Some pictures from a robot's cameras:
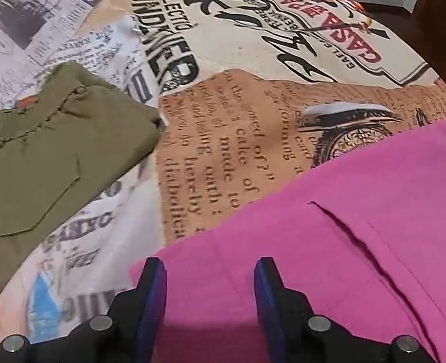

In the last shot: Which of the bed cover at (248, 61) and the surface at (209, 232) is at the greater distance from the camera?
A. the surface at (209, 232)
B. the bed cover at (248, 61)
B
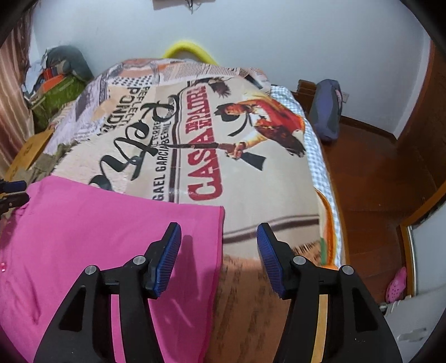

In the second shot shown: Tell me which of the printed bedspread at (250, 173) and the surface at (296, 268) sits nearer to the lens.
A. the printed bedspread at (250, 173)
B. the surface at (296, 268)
B
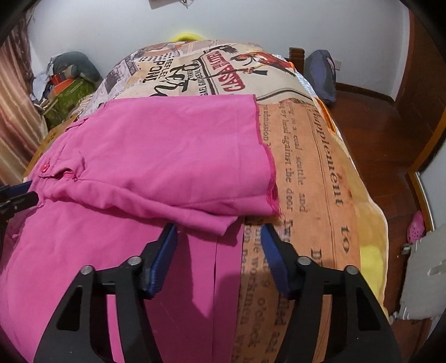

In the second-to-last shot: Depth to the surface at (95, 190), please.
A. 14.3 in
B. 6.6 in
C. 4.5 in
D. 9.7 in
B
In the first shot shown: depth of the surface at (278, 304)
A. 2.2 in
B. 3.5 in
B
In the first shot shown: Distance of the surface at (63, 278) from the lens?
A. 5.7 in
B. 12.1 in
A
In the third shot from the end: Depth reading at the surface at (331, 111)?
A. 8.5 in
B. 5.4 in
A
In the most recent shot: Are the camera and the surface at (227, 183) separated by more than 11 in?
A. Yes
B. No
B
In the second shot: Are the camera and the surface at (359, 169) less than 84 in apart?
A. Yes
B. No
A
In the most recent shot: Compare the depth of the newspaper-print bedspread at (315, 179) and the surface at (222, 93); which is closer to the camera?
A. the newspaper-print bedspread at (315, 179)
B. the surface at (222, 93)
A
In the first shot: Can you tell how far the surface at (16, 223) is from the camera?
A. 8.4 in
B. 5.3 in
A
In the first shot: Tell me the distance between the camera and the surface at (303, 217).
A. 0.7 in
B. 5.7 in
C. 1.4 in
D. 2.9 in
B
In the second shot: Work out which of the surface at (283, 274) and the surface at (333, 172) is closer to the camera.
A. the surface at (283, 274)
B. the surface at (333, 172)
A
